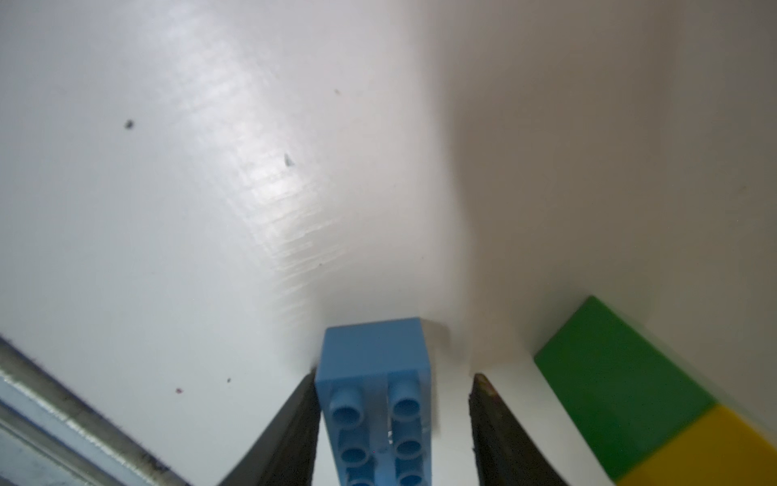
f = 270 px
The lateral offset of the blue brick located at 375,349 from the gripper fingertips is 6 mm to the left.
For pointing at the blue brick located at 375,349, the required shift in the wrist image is up.
